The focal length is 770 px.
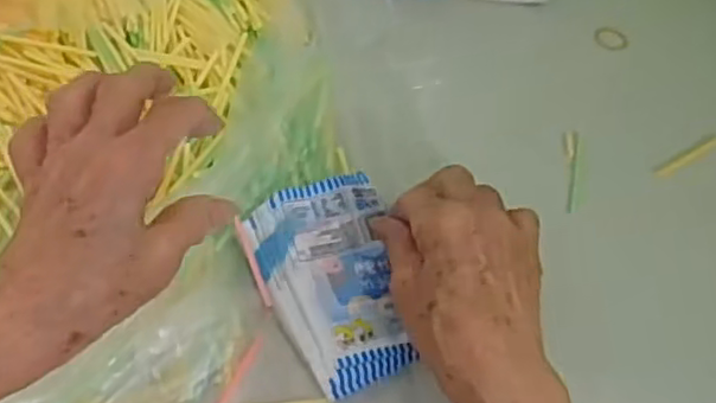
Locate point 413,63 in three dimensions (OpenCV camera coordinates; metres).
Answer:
(0.034, -0.091, 0.519)

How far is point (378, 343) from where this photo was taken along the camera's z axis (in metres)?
0.404

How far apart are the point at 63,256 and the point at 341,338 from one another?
17.7cm

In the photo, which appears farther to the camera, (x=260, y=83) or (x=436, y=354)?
(x=260, y=83)

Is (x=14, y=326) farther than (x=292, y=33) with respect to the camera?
No

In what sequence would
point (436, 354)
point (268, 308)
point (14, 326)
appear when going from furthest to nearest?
point (268, 308), point (436, 354), point (14, 326)

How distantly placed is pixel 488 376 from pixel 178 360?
144 millimetres

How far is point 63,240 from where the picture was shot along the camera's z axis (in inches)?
10.48

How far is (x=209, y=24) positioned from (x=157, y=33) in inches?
1.38

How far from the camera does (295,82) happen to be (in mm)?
469

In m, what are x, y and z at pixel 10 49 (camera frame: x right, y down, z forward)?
(-0.216, -0.095, 0.450)

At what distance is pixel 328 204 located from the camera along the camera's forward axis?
0.443m

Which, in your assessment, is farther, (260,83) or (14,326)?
(260,83)

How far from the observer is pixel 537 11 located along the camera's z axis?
58.9cm

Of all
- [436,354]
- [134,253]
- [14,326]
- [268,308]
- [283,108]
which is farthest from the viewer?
[283,108]

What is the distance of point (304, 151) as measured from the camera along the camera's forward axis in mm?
462

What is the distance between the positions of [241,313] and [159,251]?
4.43 inches

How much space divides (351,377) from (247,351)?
0.054 meters

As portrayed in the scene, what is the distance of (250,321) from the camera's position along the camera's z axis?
0.400 m

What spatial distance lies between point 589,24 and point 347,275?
0.931ft

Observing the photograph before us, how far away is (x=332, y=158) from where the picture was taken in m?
0.471

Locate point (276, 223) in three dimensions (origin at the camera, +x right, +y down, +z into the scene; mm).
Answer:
(-46, 12, 429)

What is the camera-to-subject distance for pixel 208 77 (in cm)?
46.9
